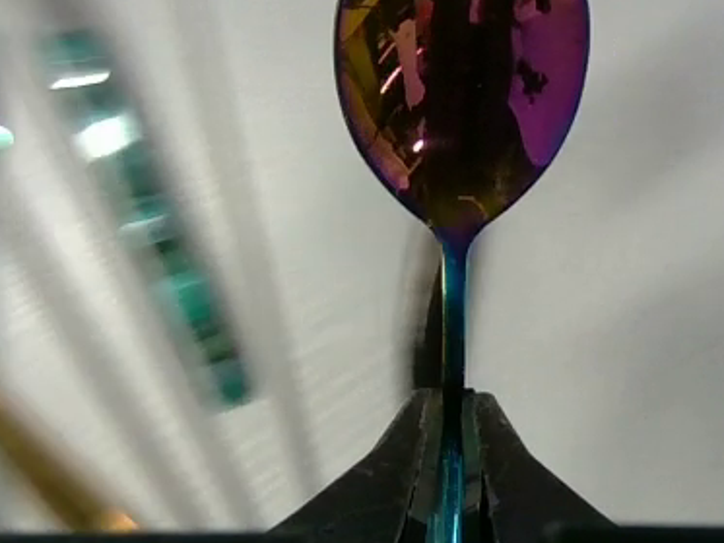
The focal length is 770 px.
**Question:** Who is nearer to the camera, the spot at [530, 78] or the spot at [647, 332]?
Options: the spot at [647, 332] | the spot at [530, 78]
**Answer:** the spot at [530, 78]

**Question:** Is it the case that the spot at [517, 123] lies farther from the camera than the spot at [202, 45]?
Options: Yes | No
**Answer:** No

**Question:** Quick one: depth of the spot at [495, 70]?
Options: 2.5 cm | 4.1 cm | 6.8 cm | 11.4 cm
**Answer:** 11.4 cm

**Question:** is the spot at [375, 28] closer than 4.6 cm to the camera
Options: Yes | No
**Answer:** No

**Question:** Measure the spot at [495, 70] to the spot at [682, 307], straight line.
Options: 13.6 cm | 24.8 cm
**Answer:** 13.6 cm

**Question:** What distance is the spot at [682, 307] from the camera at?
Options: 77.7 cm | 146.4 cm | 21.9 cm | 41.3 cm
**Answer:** 21.9 cm

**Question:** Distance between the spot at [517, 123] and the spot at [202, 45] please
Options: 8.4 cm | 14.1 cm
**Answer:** 14.1 cm

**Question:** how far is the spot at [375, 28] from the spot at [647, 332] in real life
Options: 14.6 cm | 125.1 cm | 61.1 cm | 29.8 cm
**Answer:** 14.6 cm

